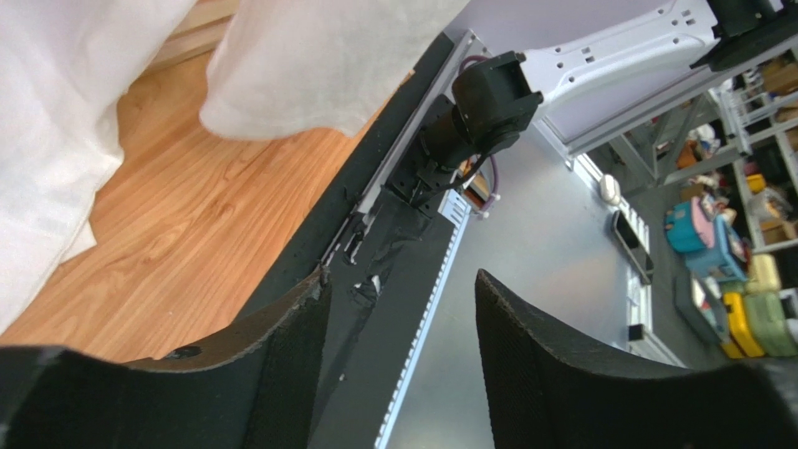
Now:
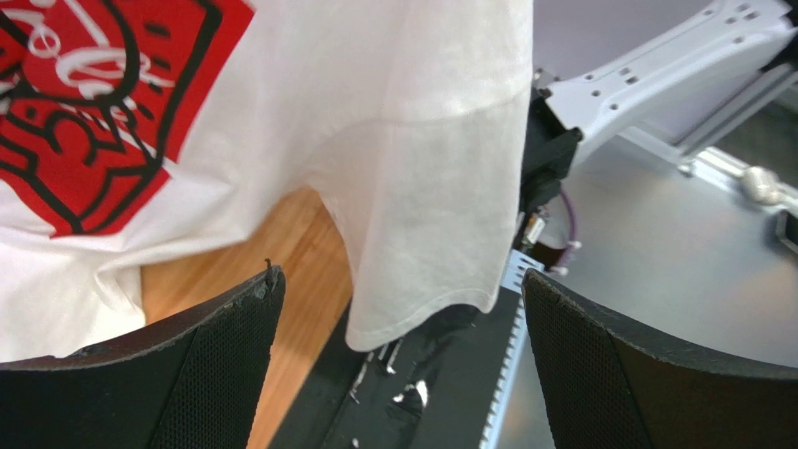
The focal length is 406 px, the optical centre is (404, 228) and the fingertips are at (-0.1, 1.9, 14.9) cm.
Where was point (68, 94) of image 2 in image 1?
out of view
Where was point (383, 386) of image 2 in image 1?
[346, 273]
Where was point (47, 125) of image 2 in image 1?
out of view
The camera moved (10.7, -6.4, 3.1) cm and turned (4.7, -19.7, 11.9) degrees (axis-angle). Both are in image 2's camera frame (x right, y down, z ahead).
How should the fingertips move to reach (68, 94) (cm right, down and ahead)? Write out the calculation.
Match in image 1: out of view, so can't triangulate
Estimated depth ≈ 24.3 cm
Right of the camera ≈ -20.4 cm
Down from the camera ≈ -8.1 cm
From the fingertips = (right, down, depth) - fingertips = (-20.4, -8.1, 24.3) - (-0.1, 1.9, 14.9) = (-20.3, -10.0, 9.4) cm
If I closed now, would that point be between the fingertips? no
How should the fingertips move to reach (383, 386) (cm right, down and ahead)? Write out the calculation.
Match in image 1: (346, 273)
Lens distortion: small
Without the rotation = (346, 273) rotated by (-4.7, 19.7, -11.9) degrees = (501, 305)
Parallax in x = 501 - 383 = 118 px
Pixels from centre = 501 - 404 = 97 px
Depth = (focal length * move right - pixels from centre * move ahead) / parallax = (406 * 10.7 - 97 * 3.1) / 118 = (4344.2 - 300.7) / 118 = 4043.5 / 118 = 34.3 cm
Right of the camera = (x - centre x) * depth / focal length = (383 - 404) * 34.3 / 406 = -1.8 cm
Down from the camera = (y - centre y) * depth / focal length = (386 - 228) * 34.3 / 406 = 13.3 cm
From the fingertips = (right, down, depth) - fingertips = (-1.8, 13.3, 34.3) - (-0.1, 1.9, 14.9) = (-1.7, 11.4, 19.4) cm
If I closed now, would that point be between the fingertips? no
